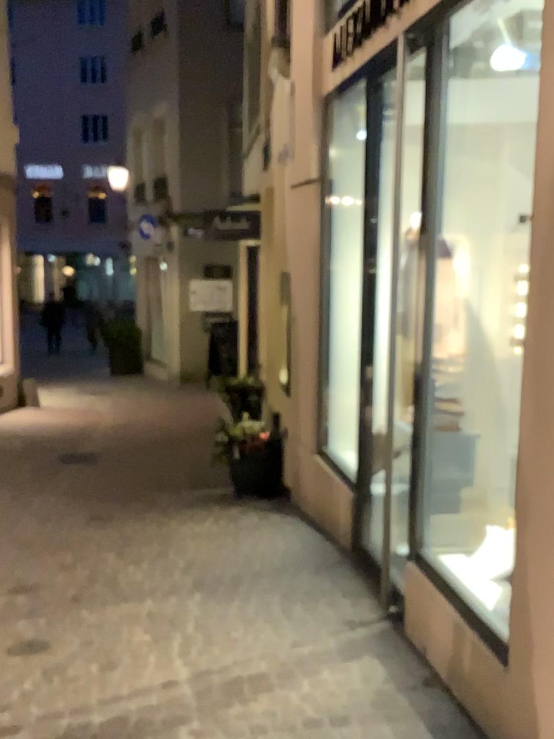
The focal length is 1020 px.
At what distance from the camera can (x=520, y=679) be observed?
9.61ft

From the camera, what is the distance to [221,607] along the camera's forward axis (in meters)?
4.51

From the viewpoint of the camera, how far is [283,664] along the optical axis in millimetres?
3808

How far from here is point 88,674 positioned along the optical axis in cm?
376

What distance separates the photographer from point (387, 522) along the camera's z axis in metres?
4.37

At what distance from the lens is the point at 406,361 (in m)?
4.23

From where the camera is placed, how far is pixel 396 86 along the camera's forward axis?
13.7 feet

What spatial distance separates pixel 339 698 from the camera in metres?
3.49

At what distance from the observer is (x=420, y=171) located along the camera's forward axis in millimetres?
4147
